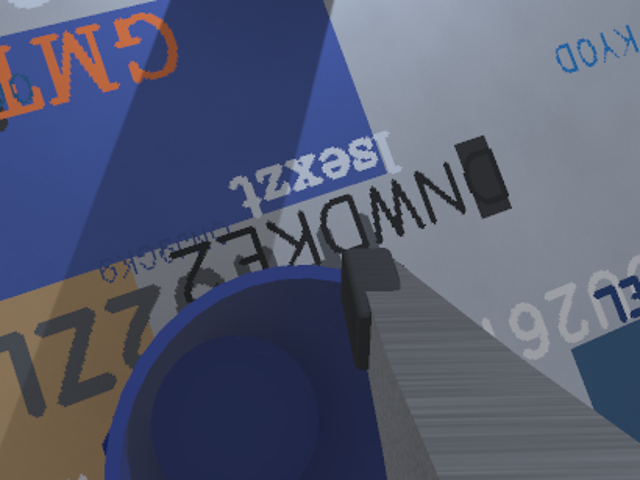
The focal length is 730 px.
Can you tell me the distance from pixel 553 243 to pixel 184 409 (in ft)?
0.481

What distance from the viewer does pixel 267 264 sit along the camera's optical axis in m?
0.242

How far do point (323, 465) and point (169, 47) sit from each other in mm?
144

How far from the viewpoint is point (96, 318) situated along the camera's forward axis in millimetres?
223

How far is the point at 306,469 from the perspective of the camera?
9.15 inches

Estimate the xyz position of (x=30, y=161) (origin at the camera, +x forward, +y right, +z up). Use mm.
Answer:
(222, -91, 25)

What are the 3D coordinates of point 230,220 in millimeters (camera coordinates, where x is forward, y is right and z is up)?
(240, -30, 6)

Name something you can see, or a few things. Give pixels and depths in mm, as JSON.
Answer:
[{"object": "cup", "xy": [252, 441], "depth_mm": 229}]

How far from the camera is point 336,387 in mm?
223

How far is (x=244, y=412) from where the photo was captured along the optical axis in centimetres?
22.9

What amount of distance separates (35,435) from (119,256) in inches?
2.31

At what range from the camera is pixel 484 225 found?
0.269 meters

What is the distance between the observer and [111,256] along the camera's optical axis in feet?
0.742

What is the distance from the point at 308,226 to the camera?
0.813ft

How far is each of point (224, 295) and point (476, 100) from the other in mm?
156
